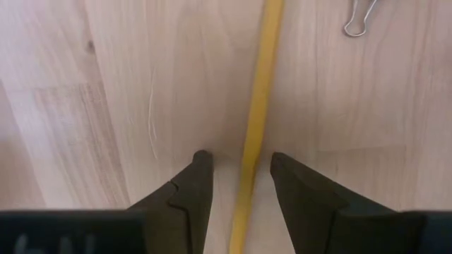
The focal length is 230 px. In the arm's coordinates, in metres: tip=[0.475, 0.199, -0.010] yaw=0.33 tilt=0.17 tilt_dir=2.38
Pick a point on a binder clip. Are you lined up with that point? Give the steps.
Binder clip: pixel (359, 17)
Where the gripper would land: (248, 165)
Offset right in the image ~ 0.041 m
Offset up in the image ~ 0.064 m
Image right, in the arm's axes = (cos(yaw), sin(yaw)) = (cos(0.33), sin(0.33)) = (0.946, 0.324)
Image up, in the arm's axes = (-sin(yaw), cos(yaw)) = (-0.324, 0.946)
Move = offset right * image right + offset up * image up = 0.041 * (0.946, 0.324) + 0.064 * (-0.324, 0.946) = (0.018, 0.074) m
Goal = tip + move = (0.475, 0.199) + (0.018, 0.074) = (0.493, 0.273) m
Length of the move = sqrt(0.018**2 + 0.074**2) = 0.076 m
Lined up (within 0.02 m)? 0.076 >= 0.02, so no
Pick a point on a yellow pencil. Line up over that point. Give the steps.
Yellow pencil: pixel (260, 106)
Where the gripper would land: (248, 165)
Offset right in the image ~ 0.005 m
Offset up in the image ~ 0.029 m
Image right, in the arm's axes = (cos(yaw), sin(yaw)) = (cos(0.33), sin(0.33)) = (0.946, 0.324)
Image up, in the arm's axes = (-sin(yaw), cos(yaw)) = (-0.324, 0.946)
Move = offset right * image right + offset up * image up = 0.005 * (0.946, 0.324) + 0.029 * (-0.324, 0.946) = (-0.005, 0.029) m
Goal = tip + move = (0.475, 0.199) + (-0.005, 0.029) = (0.470, 0.228) m
Length of the move = sqrt((-0.005)**2 + 0.029**2) = 0.029 m
Already lined up (within 0.02 m)? 0.029 >= 0.02, so no
